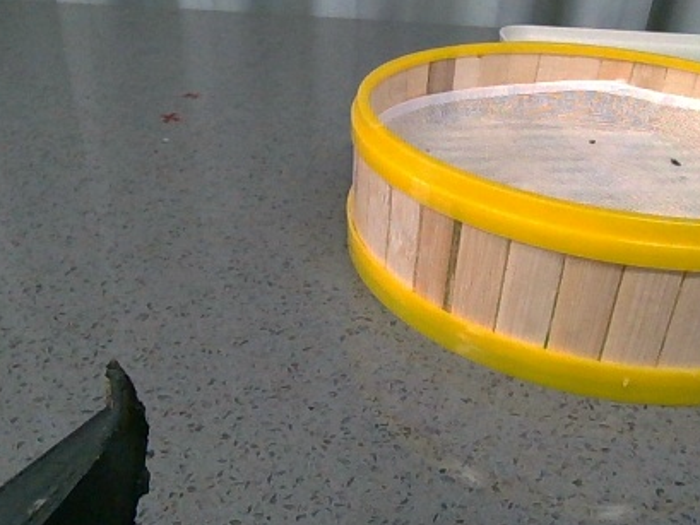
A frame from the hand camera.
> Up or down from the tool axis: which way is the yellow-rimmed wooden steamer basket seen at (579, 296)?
Move down.
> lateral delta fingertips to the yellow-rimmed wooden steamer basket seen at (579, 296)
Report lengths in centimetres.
Should be 6cm right.
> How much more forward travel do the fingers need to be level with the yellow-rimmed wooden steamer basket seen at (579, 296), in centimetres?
Approximately 10cm.
